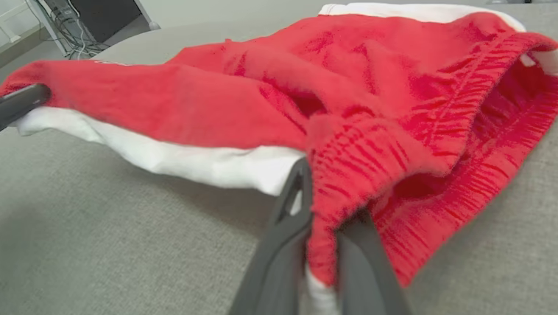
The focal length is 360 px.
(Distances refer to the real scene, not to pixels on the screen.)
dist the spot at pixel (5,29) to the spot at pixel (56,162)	2.81 meters
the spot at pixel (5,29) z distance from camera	2.51 meters
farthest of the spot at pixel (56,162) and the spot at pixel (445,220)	the spot at pixel (56,162)
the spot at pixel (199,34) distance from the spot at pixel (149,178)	0.28 meters
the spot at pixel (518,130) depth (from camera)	0.17 meters
